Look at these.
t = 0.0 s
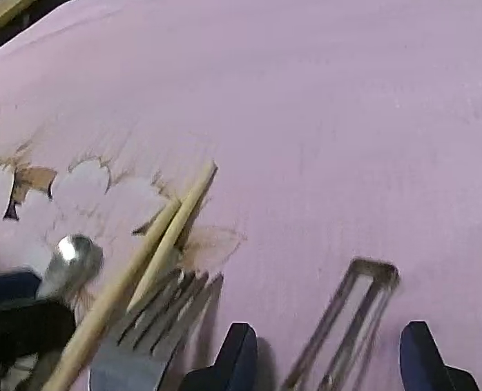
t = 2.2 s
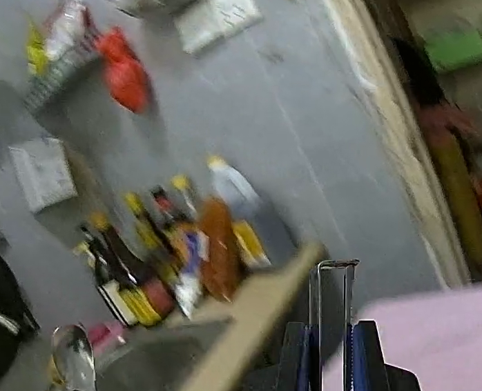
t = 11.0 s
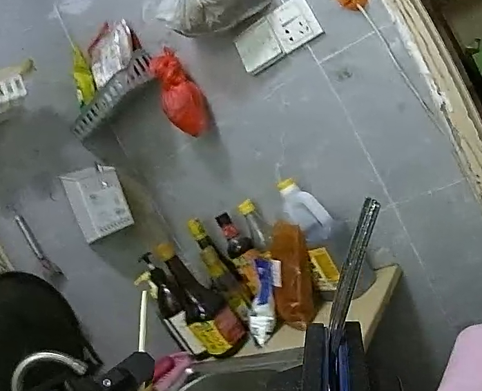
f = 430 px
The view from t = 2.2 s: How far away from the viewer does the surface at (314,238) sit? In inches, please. 34.1in or so.
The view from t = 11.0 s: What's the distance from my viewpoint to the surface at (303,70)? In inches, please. The camera is 29.8in from the surface at (303,70).
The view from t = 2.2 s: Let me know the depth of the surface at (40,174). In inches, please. Approximately 36.1in.
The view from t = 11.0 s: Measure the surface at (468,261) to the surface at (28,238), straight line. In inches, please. It comes to 35.4in.
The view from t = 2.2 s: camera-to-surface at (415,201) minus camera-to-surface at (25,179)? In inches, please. Around -6.9in, I think.
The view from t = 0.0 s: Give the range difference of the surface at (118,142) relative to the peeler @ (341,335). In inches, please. Depth difference is 3.6in.
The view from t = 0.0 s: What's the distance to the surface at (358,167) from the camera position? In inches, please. 6.5in.
